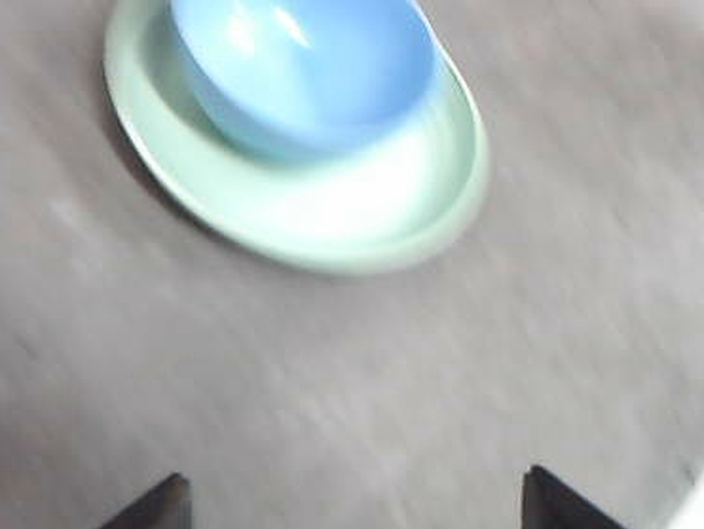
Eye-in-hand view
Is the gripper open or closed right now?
It is open.
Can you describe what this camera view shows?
A glossy blue bowl sits on a pale green plate, which rests on a greyish-brown surface. The two dishes are partly cut off by the top of the picture. Two dark gripper fingertips show along the bottom edge.
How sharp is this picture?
Blurry, apparently from motion.
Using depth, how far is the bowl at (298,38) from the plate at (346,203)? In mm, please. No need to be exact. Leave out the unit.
107
